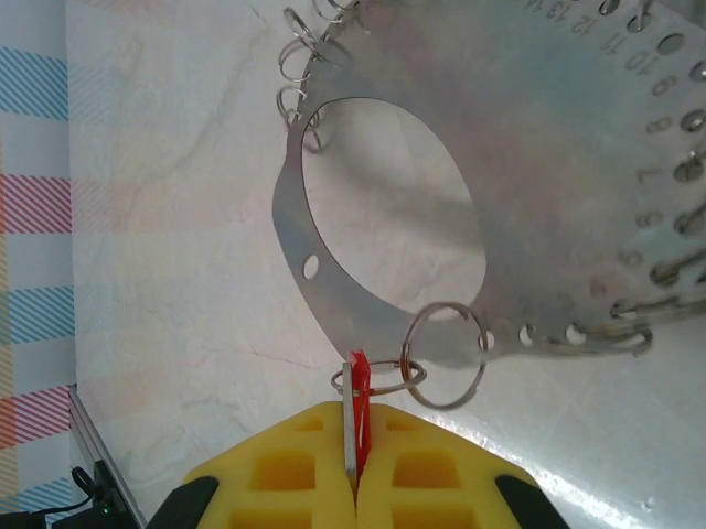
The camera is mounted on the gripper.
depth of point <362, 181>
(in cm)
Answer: 18.4cm.
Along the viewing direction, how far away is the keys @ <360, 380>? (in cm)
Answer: 8.0cm.
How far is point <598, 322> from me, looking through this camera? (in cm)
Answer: 11.6cm.
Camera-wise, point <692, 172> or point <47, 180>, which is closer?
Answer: Point <692, 172>.
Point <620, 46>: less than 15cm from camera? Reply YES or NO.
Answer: YES.
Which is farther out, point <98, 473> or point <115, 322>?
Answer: Point <98, 473>.
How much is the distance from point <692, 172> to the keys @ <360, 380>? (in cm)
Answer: 9.3cm.
